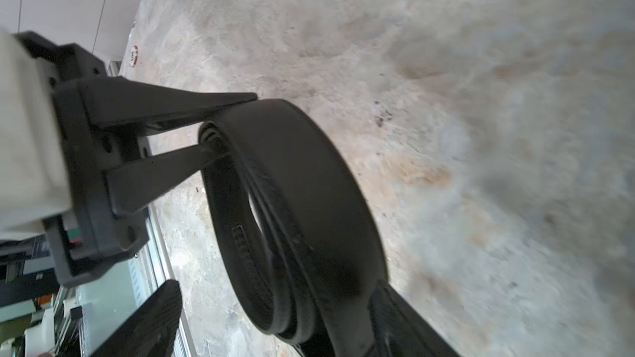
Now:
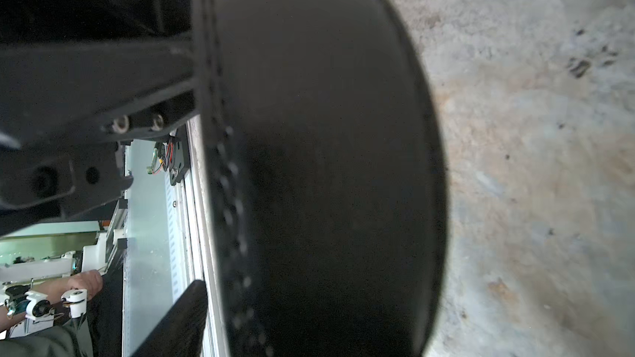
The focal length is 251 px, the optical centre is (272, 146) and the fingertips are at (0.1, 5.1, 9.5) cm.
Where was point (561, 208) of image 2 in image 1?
[385, 200]
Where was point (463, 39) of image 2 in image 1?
[328, 104]
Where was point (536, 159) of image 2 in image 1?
[371, 174]
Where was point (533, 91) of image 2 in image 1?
[364, 135]
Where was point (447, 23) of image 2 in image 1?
[319, 94]
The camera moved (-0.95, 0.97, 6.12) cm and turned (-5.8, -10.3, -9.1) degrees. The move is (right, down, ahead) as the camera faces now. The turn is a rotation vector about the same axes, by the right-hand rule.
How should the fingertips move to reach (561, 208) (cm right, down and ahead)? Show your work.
Match in image 1: (385, 200)
Lens distortion: small
Without the rotation = (385, 200) rotated by (5.8, 10.3, 9.1) degrees = (432, 200)
Disparity in x = 432 - 561 = -129 px
Pixels from centre = 432 - 272 = 160 px
Depth = (focal length * move right - pixels from centre * move ahead) / disparity = (251 * (-0.95) - 160 * 6.12) / (-129) = (-238.45 - 979.2) / (-129) = -1217.65 / (-129) = 9.4 cm
Right of the camera ≈ 10.9 cm
Down from the camera ≈ 2.2 cm
From the fingertips = (right, down, depth) - fingertips = (10.9, 2.2, 9.4) - (0.1, 5.1, 9.5) = (10.8, -2.9, -0.1) cm
Would the fingertips close on that exact spot? no
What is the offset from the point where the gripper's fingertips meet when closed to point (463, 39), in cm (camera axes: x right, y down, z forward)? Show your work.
Match in image 1: (328, 104)
Lens distortion: small
Without the rotation = (328, 104) rotated by (5.8, 10.3, 9.1) degrees = (388, 88)
Disparity in x = 388 - 463 = -75 px
Pixels from centre = 388 - 272 = 116 px
Depth = (focal length * move right - pixels from centre * move ahead) / disparity = (251 * (-0.95) - 116 * 6.12) / (-75) = (-238.45 - 709.92) / (-75) = -948.37 / (-75) = 12.6 cm
Right of the camera ≈ 9.6 cm
Down from the camera ≈ -5.0 cm
From the fingertips = (right, down, depth) - fingertips = (9.6, -5.0, 12.6) - (0.1, 5.1, 9.5) = (9.5, -10.1, 3.1) cm
Would the fingertips close on that exact spot? no
